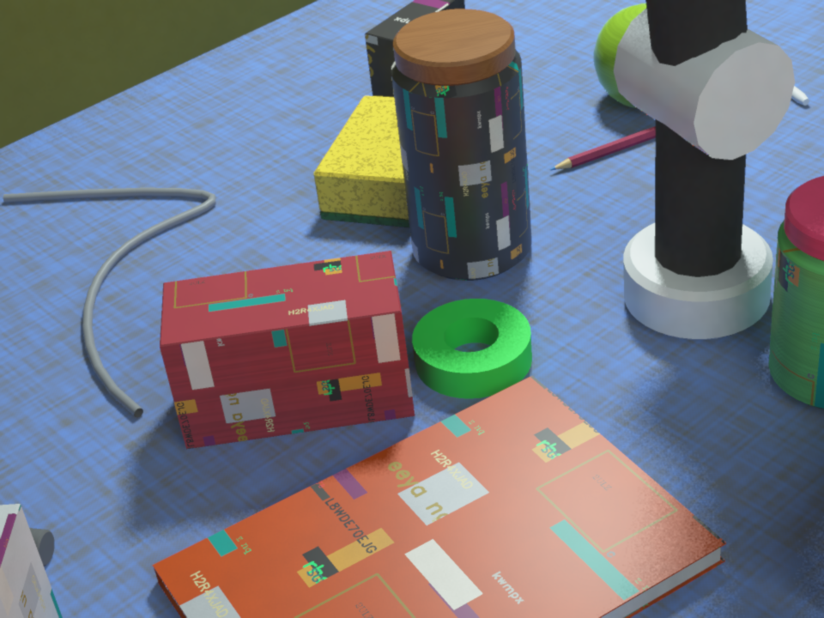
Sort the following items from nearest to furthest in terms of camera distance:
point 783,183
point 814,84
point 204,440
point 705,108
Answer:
point 705,108, point 204,440, point 783,183, point 814,84

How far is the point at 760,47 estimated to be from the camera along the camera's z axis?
728mm

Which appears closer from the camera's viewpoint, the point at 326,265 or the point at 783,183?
the point at 326,265

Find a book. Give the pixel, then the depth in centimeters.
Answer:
(458, 530), 71.0 centimeters

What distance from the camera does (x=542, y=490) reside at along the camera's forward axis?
726mm

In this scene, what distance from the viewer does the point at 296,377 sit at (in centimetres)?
77.4

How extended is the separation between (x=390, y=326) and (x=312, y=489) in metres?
0.095

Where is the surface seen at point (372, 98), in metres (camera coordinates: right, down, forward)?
(-0.028, -0.150, 1.018)

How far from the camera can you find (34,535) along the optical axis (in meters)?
0.729

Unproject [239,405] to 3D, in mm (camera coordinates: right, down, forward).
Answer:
(-94, 53, 782)

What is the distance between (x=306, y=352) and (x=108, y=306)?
20.4 cm

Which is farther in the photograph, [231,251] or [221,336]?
[231,251]

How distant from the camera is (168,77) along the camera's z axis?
1.156 m

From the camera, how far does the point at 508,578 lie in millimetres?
682

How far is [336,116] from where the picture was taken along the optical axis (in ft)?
3.540

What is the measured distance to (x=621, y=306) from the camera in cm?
86.1

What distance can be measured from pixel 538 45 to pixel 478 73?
34.5 centimetres

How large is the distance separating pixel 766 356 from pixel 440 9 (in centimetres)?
38.3
